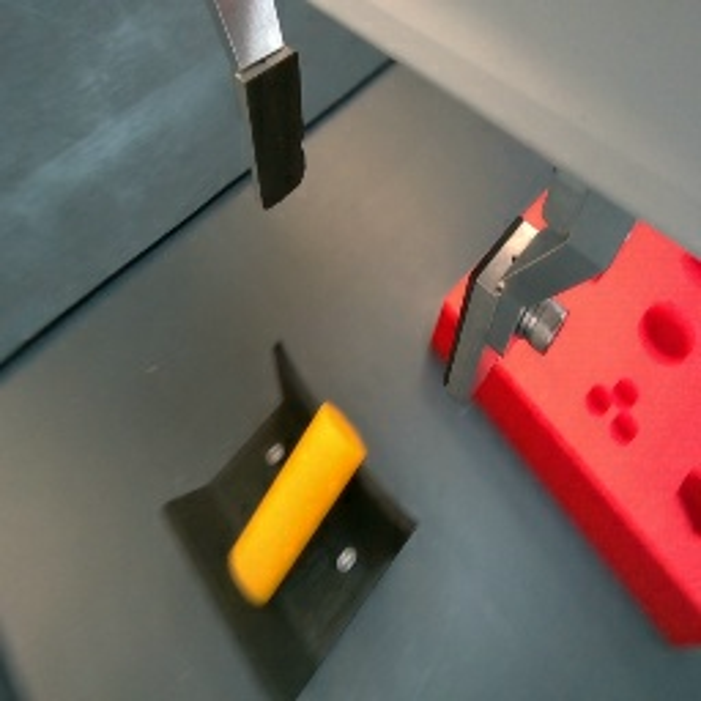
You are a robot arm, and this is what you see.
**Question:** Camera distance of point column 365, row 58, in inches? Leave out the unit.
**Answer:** 18.3

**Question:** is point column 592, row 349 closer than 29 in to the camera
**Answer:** Yes.

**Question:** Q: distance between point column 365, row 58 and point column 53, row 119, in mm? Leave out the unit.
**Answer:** 303

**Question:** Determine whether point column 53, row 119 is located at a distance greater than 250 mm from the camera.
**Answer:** Yes.

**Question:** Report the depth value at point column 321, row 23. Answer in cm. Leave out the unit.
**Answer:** 43.5

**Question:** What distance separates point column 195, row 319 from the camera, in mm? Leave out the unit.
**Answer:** 362

